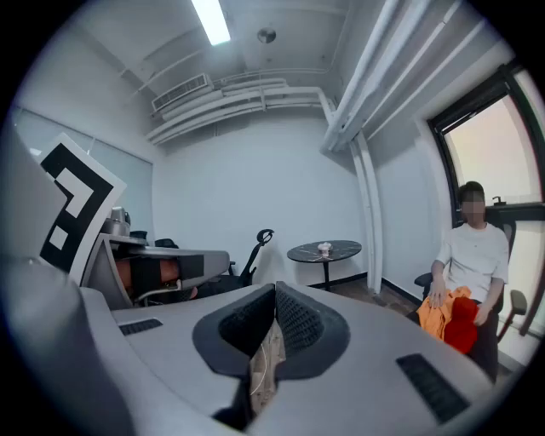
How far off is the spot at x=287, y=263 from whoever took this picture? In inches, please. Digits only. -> 72.9
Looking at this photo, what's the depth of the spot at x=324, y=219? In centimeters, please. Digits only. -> 181.8
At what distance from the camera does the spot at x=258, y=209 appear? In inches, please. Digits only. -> 72.5
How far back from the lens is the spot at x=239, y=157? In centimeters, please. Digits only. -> 183.3
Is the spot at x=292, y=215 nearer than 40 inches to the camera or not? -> no
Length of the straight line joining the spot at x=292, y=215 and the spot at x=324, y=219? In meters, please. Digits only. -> 0.469
